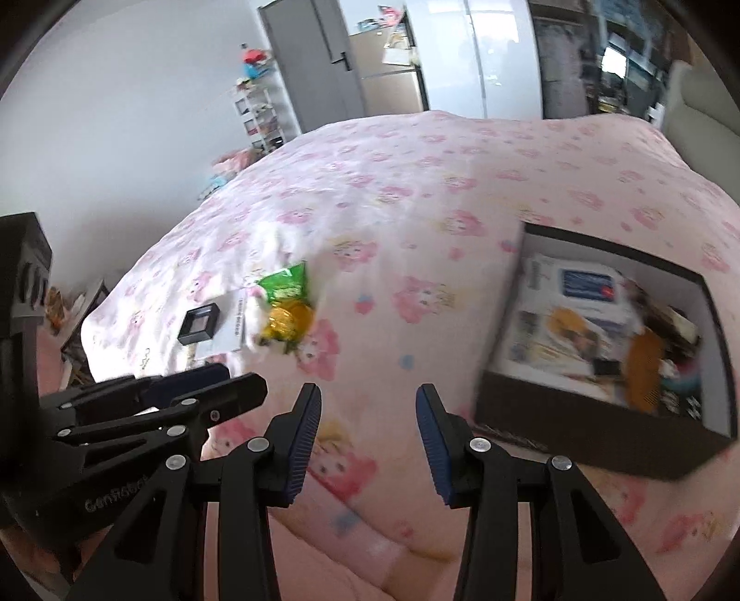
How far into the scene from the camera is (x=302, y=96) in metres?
2.062

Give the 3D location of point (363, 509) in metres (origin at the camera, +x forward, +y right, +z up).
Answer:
(0.230, -0.004, -0.183)

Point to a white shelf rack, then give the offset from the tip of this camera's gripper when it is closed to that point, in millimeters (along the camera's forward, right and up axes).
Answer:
[259,116], offset (1755, -930, 1767)

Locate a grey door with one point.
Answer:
[319, 60]

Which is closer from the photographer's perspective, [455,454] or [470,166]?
[455,454]

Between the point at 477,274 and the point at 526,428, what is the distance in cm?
23.2

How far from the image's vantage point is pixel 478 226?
454 mm

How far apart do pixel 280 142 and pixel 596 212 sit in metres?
2.530

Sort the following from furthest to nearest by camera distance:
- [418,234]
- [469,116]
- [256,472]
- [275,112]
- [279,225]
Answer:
[275,112] > [469,116] > [279,225] > [418,234] > [256,472]

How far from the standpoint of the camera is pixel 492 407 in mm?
225

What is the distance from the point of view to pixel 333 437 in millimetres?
280

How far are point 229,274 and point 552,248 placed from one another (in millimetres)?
537

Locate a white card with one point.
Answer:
(227, 333)

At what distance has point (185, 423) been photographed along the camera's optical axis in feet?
0.260

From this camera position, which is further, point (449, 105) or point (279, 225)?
point (449, 105)

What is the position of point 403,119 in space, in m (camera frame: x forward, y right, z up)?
(0.936, 0.139, 0.785)

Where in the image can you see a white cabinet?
(486, 51)

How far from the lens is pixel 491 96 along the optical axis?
1238 mm

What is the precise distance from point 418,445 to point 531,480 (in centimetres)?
21.1

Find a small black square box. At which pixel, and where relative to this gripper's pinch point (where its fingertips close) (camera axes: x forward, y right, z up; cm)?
[199, 326], offset (28.6, -27.9, 2.2)

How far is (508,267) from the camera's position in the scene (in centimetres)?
38.1

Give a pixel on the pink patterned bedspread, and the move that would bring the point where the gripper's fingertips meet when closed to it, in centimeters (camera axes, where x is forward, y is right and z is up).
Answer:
(416, 208), offset (39.7, 9.4, 24.9)

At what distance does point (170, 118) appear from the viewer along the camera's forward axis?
1.339 metres
